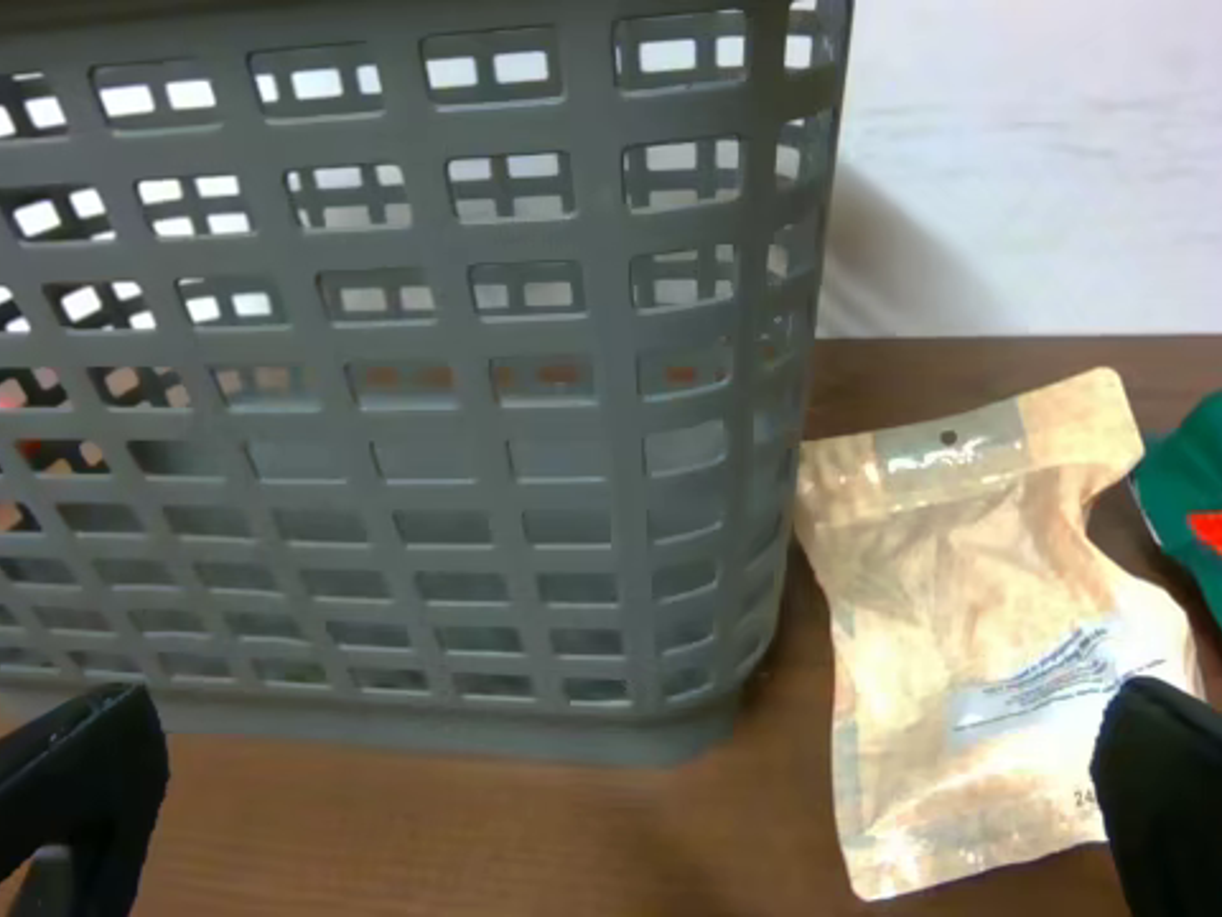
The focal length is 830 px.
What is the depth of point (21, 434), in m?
0.220
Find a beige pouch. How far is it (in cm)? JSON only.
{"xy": [999, 625], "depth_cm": 29.5}
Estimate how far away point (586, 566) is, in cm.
22.8
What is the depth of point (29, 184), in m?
0.173
